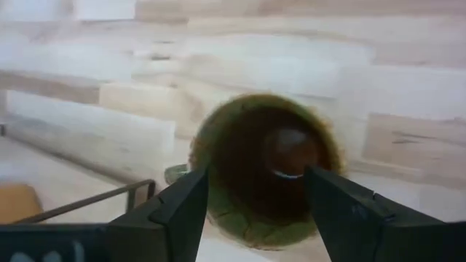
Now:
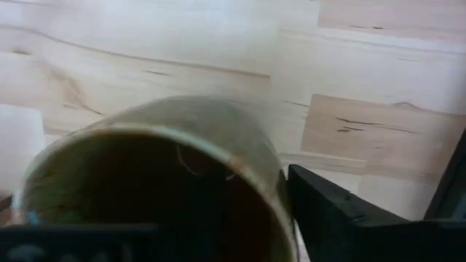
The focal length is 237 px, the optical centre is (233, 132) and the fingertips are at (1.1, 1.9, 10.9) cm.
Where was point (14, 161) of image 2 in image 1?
[155, 156]
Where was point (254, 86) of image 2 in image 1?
[323, 106]
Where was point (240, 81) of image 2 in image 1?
[312, 102]
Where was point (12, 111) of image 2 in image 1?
[159, 124]
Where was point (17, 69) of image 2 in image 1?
[168, 97]
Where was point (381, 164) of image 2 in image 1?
[439, 173]
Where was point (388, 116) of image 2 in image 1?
[440, 130]
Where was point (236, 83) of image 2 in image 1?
[309, 103]
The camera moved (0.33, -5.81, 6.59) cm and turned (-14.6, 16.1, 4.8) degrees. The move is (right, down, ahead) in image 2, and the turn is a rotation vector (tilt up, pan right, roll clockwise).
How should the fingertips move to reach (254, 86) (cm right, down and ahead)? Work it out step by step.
Match in image 1: (323, 106)
Lens distortion: small
Without the rotation = (323, 106) rotated by (14.6, -16.1, -4.8) degrees = (251, 40)
Disparity in y = 40 − 86 = -46 px
Pixels from centre = 40 − 132 = -92 px
Depth = (focal length × move down − pixels from centre × move ahead) ÷ disparity = (237 × (-5.81) − (-92) × 6.59) ÷ (-46) = (-1376.97 − (-606.28)) ÷ (-46) = -770.69 ÷ (-46) = 16.8 cm
Right of the camera = (x − centre x) × depth ÷ focal length = (254 − 233) × 16.8 ÷ 237 = 1.5 cm
Down from the camera = (y − centre y) × depth ÷ focal length = (86 − 132) × 16.8 ÷ 237 = -3.3 cm
From the fingertips = (right, down, depth) − fingertips = (1.5, -3.3, 16.8) − (1.1, 1.9, 10.9) = (0.4, -5.2, 5.9) cm
Between the fingers? no
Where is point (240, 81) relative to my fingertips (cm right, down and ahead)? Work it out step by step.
Match in image 1: (312, 102)
Lens distortion: small
Without the rotation = (312, 102) rotated by (14.6, -16.1, -4.8) degrees = (240, 36)
Disparity in y = 36 − 81 = -45 px
Pixels from centre = 36 − 132 = -96 px
Depth = (focal length × move down − pixels from centre × move ahead) ÷ disparity = (237 × (-5.81) − (-96) × 6.59) ÷ (-45) = (-1376.97 − (-632.64)) ÷ (-45) = -744.33 ÷ (-45) = 16.5 cm
Right of the camera = (x − centre x) × depth ÷ focal length = (240 − 233) × 16.5 ÷ 237 = 0.5 cm
Down from the camera = (y − centre y) × depth ÷ focal length = (81 − 132) × 16.5 ÷ 237 = -3.6 cm
From the fingertips = (right, down, depth) − fingertips = (0.5, -3.6, 16.5) − (1.1, 1.9, 10.9) = (-0.6, -5.5, 5.6) cm
Between the fingers? no
